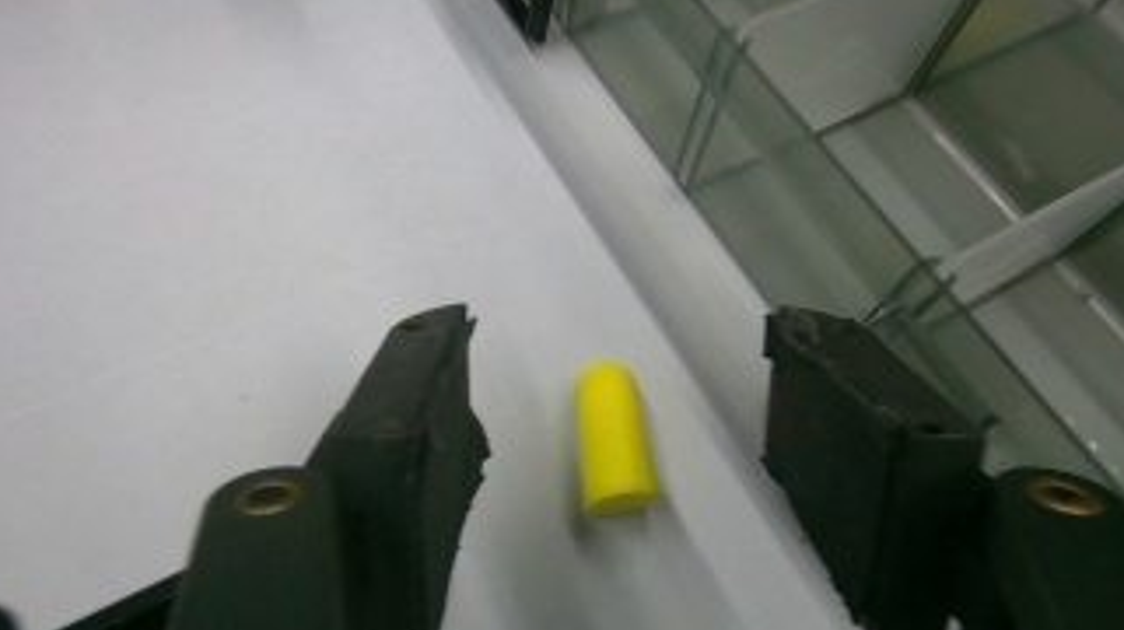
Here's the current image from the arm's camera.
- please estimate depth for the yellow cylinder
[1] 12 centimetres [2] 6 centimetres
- [1] 12 centimetres
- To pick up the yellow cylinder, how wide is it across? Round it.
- 1 centimetre
